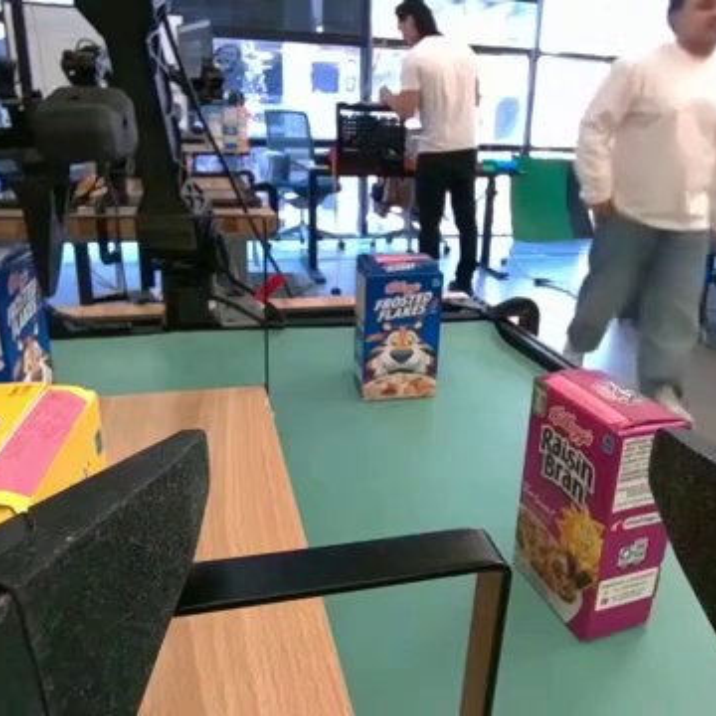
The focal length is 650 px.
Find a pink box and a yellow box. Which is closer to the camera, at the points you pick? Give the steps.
Pink box: at (589, 524), depth: about 31.7 cm
Yellow box: at (10, 446), depth: about 15.5 cm
Depths: 15.5 < 31.7
Closer to the camera: yellow box
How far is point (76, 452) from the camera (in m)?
0.169
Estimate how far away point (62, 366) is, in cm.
63.9
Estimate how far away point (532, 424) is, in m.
0.353
